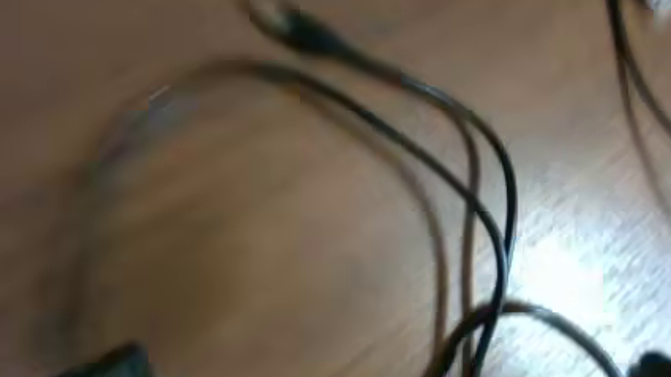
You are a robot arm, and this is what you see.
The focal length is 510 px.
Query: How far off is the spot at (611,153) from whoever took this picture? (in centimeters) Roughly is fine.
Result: Around 19 centimeters
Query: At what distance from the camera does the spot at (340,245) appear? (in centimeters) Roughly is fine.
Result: Around 16 centimeters
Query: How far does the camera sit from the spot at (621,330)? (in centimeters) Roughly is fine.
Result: Around 18 centimeters
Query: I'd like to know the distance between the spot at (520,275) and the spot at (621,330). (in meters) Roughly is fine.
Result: Around 0.05 meters
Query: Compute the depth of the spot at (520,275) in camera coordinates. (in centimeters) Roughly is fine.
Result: Around 17 centimeters
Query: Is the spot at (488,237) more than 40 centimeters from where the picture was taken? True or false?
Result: False
